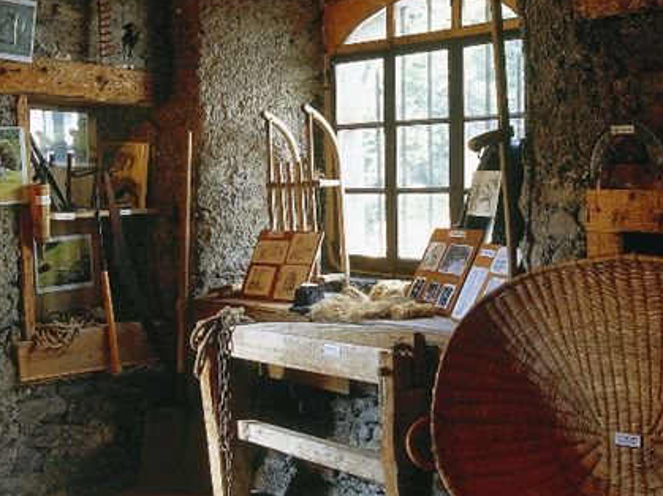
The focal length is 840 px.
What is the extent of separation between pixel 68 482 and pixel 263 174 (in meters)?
1.74

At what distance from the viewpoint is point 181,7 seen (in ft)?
13.6

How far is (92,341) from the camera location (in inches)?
160

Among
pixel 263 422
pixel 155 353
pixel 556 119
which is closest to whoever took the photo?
pixel 556 119

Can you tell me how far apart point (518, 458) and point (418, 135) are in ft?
6.99

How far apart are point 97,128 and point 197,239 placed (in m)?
0.78

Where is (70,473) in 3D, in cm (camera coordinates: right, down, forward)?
(-122, 105, 404)

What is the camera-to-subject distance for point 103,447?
4145 mm

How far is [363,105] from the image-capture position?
14.1 feet

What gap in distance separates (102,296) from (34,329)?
0.45 m

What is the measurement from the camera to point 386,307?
129 inches

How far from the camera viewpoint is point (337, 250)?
174 inches

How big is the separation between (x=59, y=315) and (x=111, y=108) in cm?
106

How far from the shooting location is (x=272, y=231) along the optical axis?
13.1 feet

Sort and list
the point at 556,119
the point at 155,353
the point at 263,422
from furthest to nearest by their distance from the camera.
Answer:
the point at 155,353, the point at 263,422, the point at 556,119

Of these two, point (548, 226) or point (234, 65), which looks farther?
point (234, 65)

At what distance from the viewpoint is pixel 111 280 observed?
14.3 feet

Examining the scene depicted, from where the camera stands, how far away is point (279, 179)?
3.99 metres

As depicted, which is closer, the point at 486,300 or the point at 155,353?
the point at 486,300

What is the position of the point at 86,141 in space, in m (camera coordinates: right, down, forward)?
(-1.22, -0.53, 4.31)

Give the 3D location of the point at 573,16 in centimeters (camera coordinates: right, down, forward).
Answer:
(67, -64, 228)

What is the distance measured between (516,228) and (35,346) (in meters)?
2.32
